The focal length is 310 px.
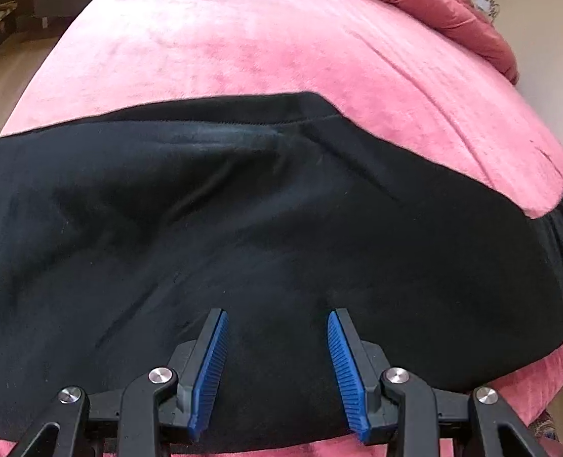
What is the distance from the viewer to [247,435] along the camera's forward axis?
129 mm

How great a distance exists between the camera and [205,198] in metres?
0.185

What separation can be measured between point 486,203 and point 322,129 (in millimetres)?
197

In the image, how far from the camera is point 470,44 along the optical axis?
98.8cm

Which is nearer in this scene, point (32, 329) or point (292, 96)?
point (32, 329)

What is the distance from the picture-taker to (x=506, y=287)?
24.1 cm

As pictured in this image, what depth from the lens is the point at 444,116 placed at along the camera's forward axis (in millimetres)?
402

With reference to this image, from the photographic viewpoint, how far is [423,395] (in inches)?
2.62

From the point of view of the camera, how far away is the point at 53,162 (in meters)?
0.163

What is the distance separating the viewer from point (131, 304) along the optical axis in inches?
5.70

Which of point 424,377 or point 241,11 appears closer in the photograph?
point 424,377

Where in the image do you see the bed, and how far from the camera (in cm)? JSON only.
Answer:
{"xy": [285, 46], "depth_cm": 35.6}

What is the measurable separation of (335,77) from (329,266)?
0.861 feet

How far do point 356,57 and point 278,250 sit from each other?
0.364m

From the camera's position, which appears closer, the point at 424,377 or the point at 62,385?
the point at 62,385

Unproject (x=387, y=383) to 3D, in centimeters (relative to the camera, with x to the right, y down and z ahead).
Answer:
(2.9, 4.2, 7.4)

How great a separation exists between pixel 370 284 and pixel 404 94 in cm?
31.9

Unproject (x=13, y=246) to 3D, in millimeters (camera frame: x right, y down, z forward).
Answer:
(-155, 10, 130)
